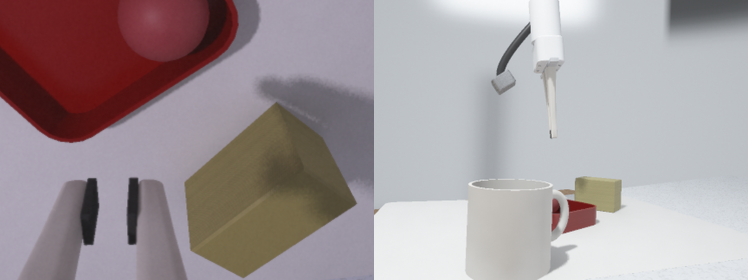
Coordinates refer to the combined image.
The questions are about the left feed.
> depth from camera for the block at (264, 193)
I'd estimate 22.9 centimeters.
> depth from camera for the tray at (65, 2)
I'd estimate 21.4 centimeters.
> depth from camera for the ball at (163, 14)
I'd estimate 18.0 centimeters.
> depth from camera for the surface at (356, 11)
I'd estimate 23.3 centimeters.
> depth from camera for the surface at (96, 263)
I'd estimate 35.1 centimeters.
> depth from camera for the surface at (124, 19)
I'd estimate 18.8 centimeters.
